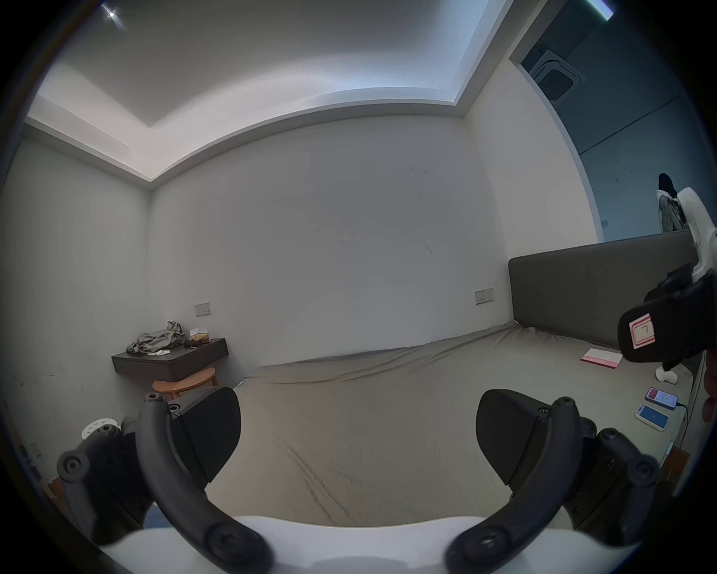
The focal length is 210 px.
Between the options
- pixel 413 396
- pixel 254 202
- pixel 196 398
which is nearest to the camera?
pixel 196 398

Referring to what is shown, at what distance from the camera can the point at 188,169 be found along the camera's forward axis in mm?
1396

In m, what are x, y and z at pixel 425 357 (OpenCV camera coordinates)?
(0.393, 0.412, 1.184)

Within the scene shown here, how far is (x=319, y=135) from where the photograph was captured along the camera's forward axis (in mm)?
1407

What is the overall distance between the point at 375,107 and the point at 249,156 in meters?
1.111

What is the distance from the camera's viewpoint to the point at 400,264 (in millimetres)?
1424

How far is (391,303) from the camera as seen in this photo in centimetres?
142.5

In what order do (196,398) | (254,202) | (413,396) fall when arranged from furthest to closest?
(254,202)
(413,396)
(196,398)

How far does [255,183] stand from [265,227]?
40.0cm

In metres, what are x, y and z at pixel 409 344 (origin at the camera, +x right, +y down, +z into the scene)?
(0.353, 0.398, 1.428)

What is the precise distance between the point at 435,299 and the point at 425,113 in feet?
5.294

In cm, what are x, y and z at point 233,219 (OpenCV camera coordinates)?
(-96.9, -53.3, 140.9)

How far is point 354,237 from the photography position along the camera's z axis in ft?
4.654

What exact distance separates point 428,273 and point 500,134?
125.0cm

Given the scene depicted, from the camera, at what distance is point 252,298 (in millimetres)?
1421

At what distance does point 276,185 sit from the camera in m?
1.408

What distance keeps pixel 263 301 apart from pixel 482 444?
5.057 ft

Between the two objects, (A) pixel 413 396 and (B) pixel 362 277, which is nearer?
(A) pixel 413 396

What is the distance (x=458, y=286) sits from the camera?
1.427 metres

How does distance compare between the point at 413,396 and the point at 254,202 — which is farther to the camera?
the point at 254,202

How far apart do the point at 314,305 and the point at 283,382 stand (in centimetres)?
55.2

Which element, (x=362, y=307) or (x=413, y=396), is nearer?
(x=413, y=396)

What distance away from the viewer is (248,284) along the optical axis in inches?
55.86
